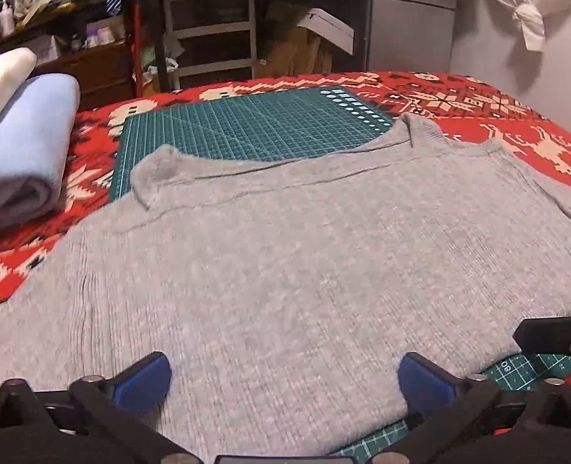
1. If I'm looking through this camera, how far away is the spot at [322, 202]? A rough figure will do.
24 centimetres.
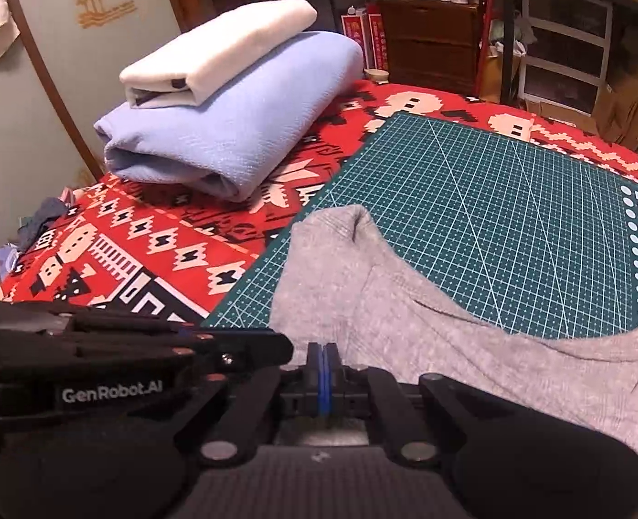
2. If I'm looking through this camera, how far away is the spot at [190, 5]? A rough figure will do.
114 centimetres.
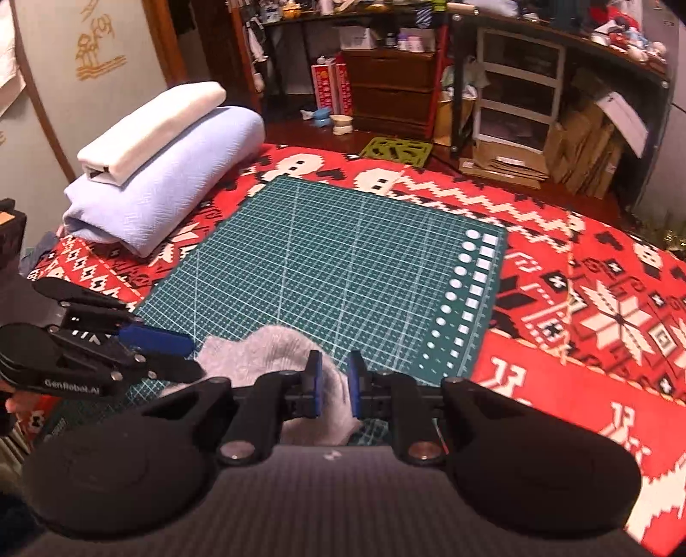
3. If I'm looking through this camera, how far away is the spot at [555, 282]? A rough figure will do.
25 centimetres.
